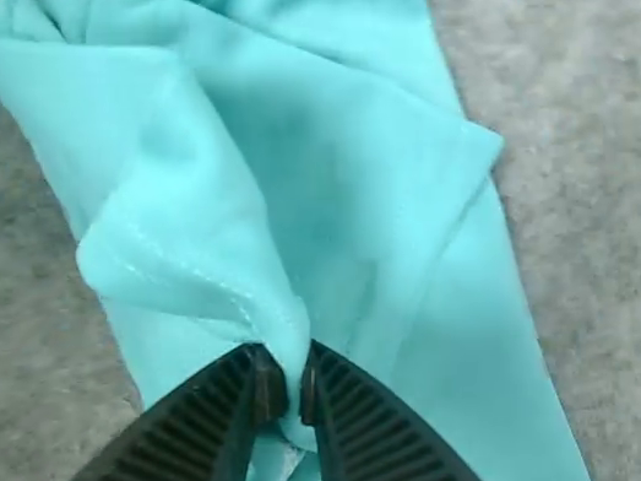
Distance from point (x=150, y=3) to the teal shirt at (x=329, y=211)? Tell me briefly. roughly 6.7 centimeters
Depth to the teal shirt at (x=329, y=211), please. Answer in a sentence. The teal shirt at (x=329, y=211) sits about 15.2 centimeters away.
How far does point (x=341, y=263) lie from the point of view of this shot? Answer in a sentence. It's about 15.5 centimeters away.
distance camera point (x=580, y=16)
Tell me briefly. Estimated at 15.3 centimeters.
